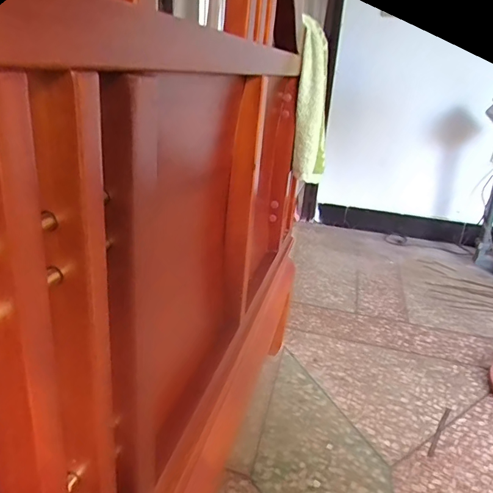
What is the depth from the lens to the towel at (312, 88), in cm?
82.9
